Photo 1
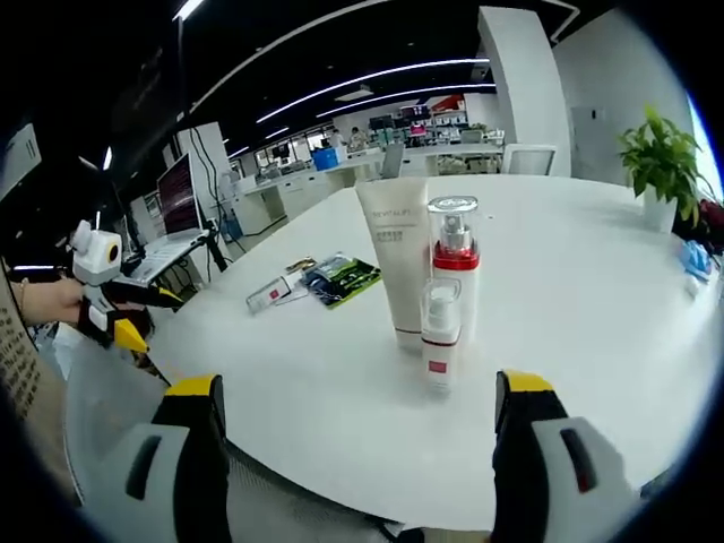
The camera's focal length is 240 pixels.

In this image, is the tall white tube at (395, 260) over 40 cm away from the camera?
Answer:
No.
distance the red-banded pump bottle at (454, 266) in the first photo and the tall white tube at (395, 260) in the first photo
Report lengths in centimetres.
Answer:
5.4
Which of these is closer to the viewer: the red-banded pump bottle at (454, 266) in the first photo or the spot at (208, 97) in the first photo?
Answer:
red-banded pump bottle at (454, 266) in the first photo
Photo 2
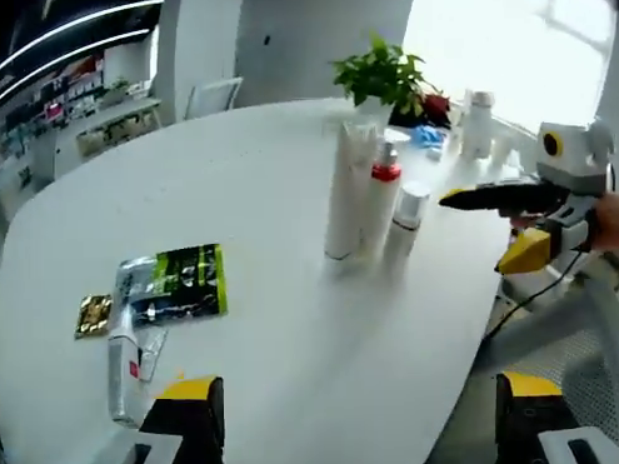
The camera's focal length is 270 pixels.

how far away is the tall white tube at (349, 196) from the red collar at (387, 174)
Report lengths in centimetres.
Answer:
5.2
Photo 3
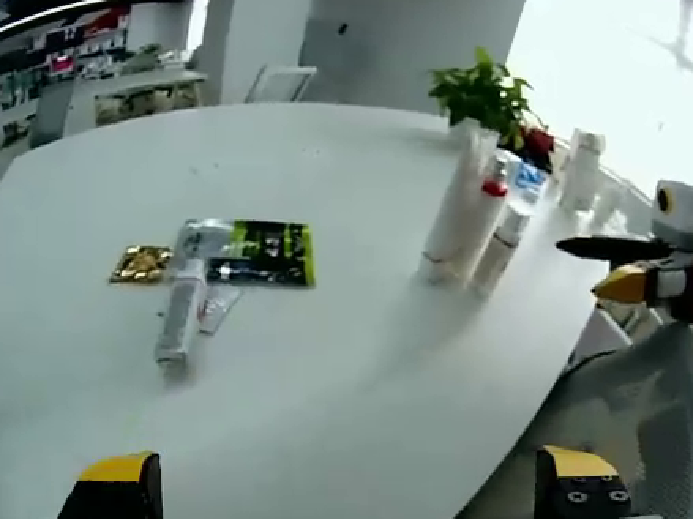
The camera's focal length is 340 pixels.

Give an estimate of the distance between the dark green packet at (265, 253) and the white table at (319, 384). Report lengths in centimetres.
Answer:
17.3
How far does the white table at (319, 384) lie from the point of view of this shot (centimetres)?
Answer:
24.7
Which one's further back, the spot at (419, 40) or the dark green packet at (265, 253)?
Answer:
spot at (419, 40)
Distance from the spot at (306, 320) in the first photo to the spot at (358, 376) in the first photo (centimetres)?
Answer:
13.9
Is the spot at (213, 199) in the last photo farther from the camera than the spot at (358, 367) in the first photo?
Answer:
Yes.
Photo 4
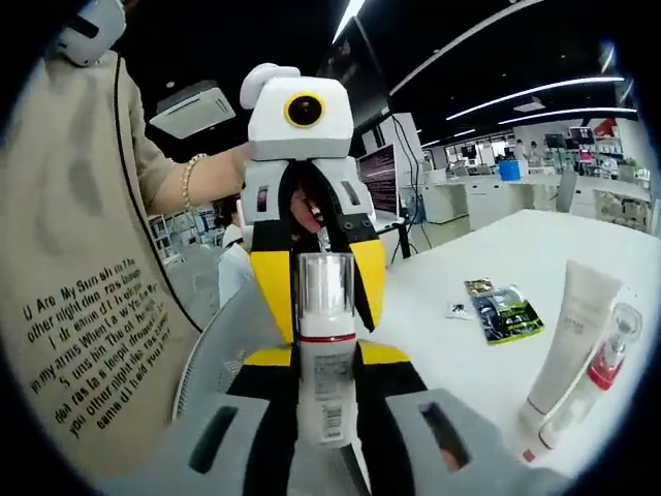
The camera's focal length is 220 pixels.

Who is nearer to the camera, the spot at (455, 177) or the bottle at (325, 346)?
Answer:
bottle at (325, 346)
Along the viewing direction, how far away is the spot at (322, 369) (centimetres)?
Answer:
8.9
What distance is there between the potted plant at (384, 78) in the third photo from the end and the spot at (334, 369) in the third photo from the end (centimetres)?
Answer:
94.0
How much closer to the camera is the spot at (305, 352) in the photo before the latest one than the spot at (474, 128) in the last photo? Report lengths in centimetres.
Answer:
372.4
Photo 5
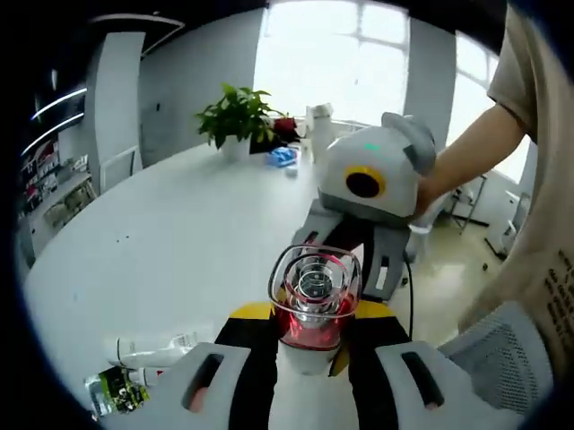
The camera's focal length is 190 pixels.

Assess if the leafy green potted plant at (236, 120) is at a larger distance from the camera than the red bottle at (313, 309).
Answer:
Yes.
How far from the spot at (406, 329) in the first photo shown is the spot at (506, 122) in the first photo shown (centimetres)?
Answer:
287.1
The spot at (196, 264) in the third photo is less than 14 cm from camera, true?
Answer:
No.
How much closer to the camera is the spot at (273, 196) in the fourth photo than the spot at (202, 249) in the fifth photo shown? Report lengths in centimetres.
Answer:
19.1
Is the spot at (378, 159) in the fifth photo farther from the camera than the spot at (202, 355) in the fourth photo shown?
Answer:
No.
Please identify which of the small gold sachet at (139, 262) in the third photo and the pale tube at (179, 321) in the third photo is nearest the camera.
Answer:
pale tube
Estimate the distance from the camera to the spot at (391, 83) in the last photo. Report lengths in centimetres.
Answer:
150.7
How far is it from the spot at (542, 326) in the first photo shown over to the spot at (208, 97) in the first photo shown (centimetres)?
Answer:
469.4
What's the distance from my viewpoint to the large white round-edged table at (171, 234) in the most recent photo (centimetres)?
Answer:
34.6
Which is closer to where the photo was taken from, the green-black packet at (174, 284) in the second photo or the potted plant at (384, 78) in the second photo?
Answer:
green-black packet
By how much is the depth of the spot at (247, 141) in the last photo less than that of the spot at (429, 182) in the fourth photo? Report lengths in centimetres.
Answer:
269.7
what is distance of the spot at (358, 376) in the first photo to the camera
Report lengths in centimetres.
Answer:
24.6
